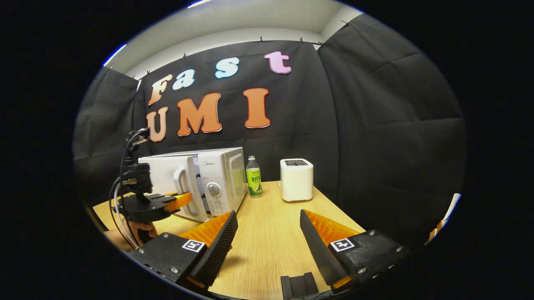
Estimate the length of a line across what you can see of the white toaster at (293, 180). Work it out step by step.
Physical span ≈ 12.4 cm
Edge pixels: (280, 180), (313, 180)
Span in the image = 313 - 280 = 33 px
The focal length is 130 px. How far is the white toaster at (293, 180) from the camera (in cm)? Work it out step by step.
Distance from the camera = focal length · physical span / span in the image = 130 · 12.4 / 33 = 48.8 cm
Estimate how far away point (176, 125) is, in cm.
78.5
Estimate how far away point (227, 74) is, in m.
0.75
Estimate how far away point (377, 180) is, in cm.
51.6
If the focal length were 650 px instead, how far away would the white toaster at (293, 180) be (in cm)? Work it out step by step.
Distance from the camera = focal length · physical span / span in the image = 650 · 12.4 / 33 = 244.2 cm
